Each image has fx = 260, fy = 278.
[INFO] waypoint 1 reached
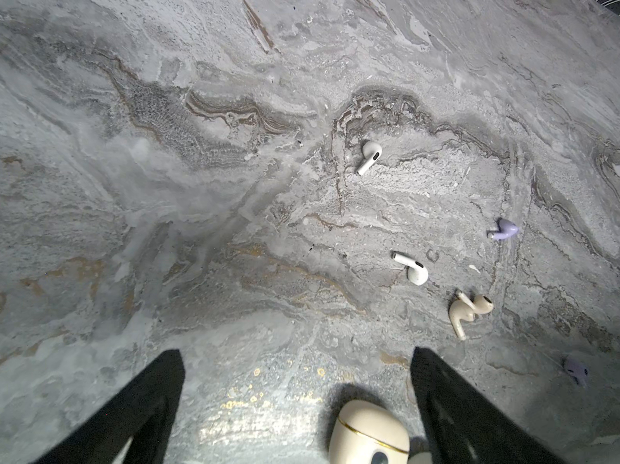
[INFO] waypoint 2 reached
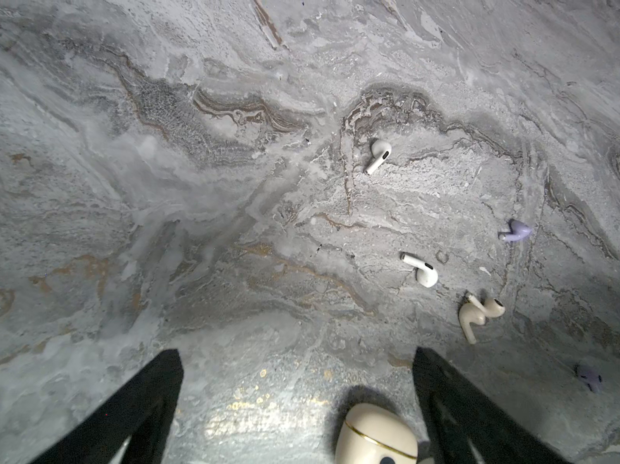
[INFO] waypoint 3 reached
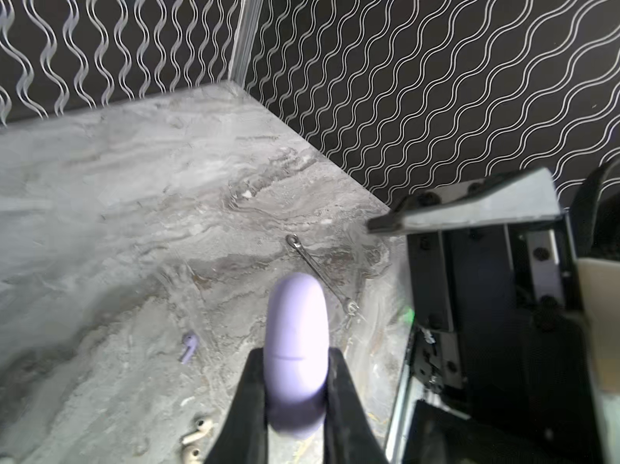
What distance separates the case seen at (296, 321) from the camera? Around 3.1 inches.
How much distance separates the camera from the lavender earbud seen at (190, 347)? Roughly 13.1 inches.
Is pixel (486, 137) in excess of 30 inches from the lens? no
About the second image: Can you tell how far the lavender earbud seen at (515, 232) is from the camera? Estimated at 10.7 inches.
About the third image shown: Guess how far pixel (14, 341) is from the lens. 10.4 inches or so.
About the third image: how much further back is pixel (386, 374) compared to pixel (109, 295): Just about 4.3 inches.
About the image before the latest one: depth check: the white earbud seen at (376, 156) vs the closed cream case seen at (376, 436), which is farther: Farther: the white earbud
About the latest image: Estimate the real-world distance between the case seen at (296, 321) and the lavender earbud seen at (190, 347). I get 12.4 inches.
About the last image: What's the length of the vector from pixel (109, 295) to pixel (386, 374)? That's roughly 16.4 inches.
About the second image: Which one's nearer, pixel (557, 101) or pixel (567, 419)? Pixel (567, 419), I think.
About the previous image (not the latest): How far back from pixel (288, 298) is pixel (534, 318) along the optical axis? Pixel (534, 318) is farther by 3.2 inches.
